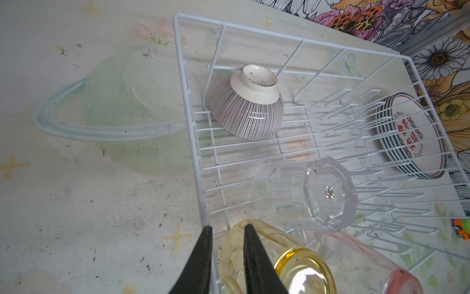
Q1. Which side of the photo is the rack located at column 330, row 123 not on, left or right?
A1. left

Q2. If the picture stays fixed, which way must the frame move to put the rack located at column 330, row 123 in the centre, left or right?
A2. right

